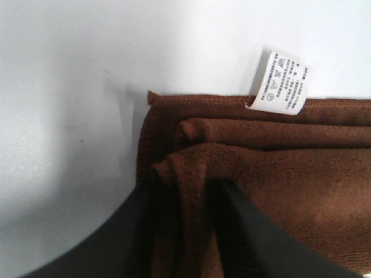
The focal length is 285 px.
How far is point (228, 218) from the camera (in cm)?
10.2
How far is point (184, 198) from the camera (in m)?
0.106
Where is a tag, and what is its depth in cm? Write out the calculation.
Position in the image: (281, 82)
Opposite edges: (271, 111), (295, 60)
Apparent size = √((295 − 271)² + (111 − 60)²) = 56 px
Physical size ≈ 2.7 cm
Distance = focal length × physical size ÷ apparent size = 285 × 2.7 ÷ 56 = 13.7 cm
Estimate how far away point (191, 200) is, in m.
0.106
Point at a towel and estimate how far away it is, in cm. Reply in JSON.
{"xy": [289, 173], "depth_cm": 12.6}
